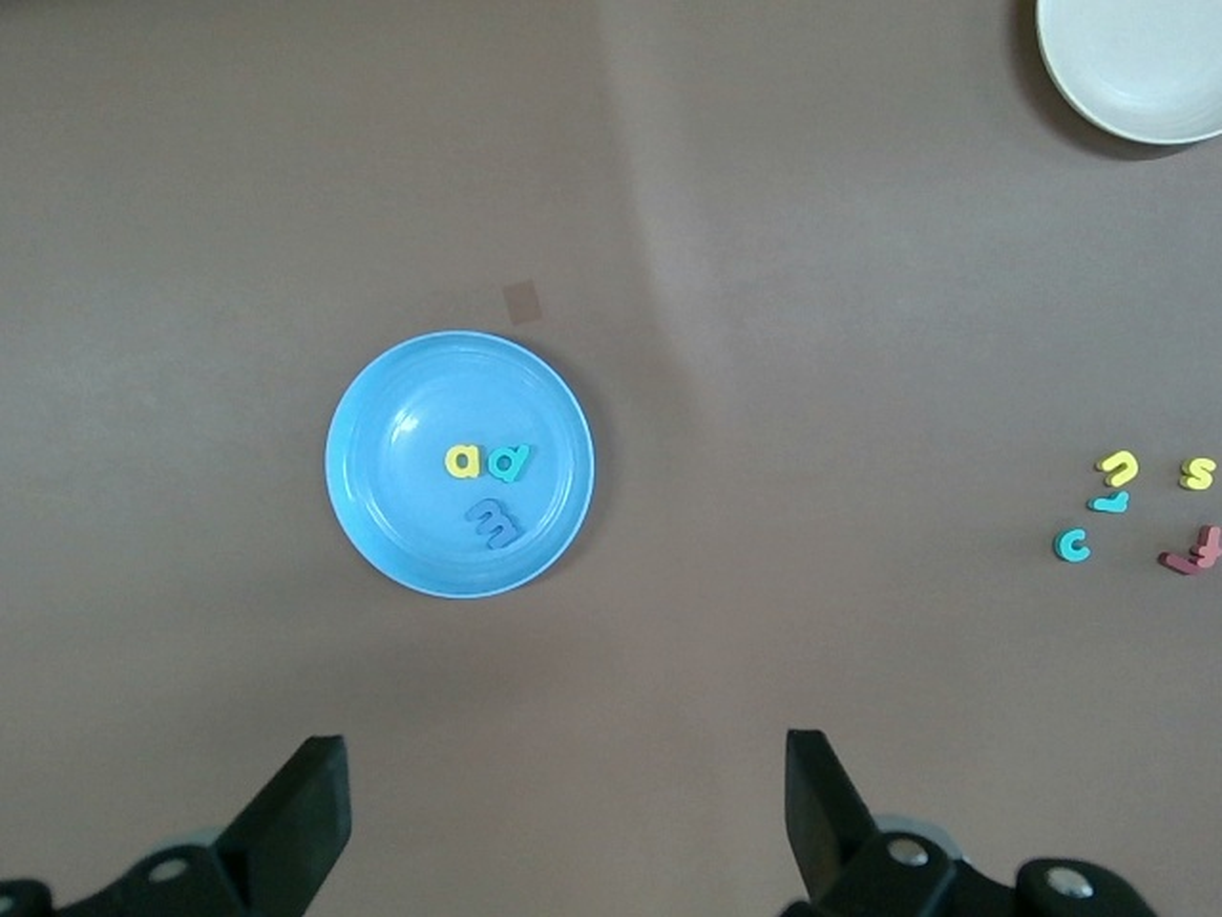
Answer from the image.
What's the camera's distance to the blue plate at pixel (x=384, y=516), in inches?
22.2 inches
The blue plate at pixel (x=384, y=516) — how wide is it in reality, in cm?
19.8 centimeters
